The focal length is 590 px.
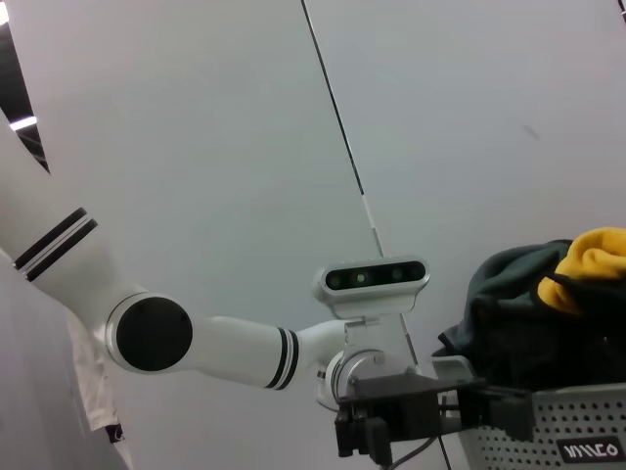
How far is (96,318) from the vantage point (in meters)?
0.52

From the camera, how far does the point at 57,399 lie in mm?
1435

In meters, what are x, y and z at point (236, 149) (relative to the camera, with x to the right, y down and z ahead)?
(-0.118, -0.124, 0.838)

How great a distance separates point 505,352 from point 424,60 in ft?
1.49

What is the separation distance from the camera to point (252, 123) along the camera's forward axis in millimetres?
839

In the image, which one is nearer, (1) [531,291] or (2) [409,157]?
(1) [531,291]

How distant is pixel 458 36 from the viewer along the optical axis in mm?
822

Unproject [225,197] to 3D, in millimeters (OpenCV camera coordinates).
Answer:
(-133, -56, 835)

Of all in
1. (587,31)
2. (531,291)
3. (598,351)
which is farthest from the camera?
(587,31)

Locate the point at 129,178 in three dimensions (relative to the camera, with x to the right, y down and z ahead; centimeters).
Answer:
(-26.8, -8.2, 84.0)

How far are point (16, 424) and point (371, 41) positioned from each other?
1244mm

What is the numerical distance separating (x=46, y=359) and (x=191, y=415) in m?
0.79

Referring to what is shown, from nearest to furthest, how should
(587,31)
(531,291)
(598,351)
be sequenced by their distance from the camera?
(598,351), (531,291), (587,31)

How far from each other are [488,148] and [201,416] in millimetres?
536

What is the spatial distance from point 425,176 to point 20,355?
113.6 cm

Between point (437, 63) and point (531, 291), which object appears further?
point (437, 63)

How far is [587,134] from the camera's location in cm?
79.6

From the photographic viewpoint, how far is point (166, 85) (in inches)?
33.01

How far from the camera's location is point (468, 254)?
0.81m

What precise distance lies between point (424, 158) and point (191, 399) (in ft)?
1.52

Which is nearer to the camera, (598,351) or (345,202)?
(598,351)

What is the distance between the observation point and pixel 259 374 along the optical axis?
559 mm

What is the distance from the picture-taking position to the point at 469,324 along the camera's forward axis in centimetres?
64.7
